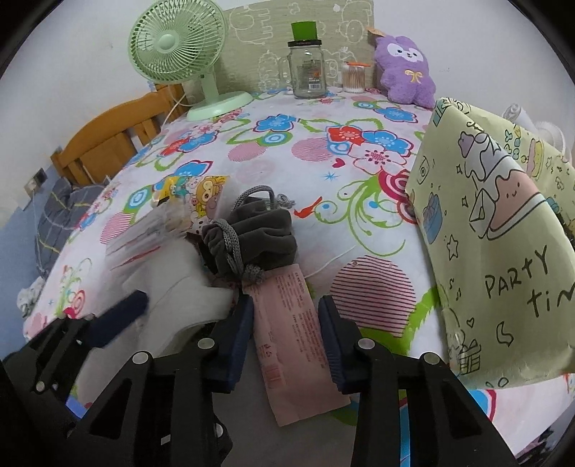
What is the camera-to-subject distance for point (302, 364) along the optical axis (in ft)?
0.342

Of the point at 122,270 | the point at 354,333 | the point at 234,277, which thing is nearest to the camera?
the point at 354,333

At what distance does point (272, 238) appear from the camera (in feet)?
0.430

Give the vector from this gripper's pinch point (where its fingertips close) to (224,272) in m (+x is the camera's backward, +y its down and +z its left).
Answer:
(-0.001, -0.021, 0.038)

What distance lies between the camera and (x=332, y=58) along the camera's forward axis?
41.6 centimetres

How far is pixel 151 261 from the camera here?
0.439ft

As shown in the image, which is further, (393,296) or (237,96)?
(237,96)

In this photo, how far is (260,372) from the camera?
0.111 meters

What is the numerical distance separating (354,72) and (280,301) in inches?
20.73

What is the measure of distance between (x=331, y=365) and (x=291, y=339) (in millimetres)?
34

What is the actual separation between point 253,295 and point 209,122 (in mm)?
410

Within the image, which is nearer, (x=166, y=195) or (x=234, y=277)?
(x=234, y=277)

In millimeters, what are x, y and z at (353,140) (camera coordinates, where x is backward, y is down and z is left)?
(-252, -135, -87)

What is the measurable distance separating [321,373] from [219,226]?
4.06 inches

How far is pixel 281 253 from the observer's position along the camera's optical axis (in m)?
0.136

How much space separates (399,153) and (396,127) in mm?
94

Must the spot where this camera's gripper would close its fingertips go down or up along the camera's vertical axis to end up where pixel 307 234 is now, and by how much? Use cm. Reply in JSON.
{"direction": "up", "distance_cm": 4.5}

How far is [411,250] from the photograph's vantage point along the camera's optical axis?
0.476ft

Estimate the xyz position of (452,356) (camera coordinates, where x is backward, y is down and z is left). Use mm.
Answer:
(-86, 61, -93)

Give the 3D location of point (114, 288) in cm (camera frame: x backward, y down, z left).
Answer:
(-16.2, 4.0, 16.2)

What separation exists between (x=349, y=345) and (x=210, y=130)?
406 millimetres

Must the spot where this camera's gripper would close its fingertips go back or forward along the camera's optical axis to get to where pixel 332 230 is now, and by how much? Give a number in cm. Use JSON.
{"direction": "forward", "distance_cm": 3.8}

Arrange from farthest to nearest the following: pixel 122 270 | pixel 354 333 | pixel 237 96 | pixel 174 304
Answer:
pixel 237 96, pixel 122 270, pixel 174 304, pixel 354 333

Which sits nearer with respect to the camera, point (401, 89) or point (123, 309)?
point (123, 309)

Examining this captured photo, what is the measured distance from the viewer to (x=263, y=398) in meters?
0.100

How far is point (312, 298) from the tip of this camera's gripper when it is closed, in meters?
0.017

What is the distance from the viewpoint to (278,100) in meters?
0.424
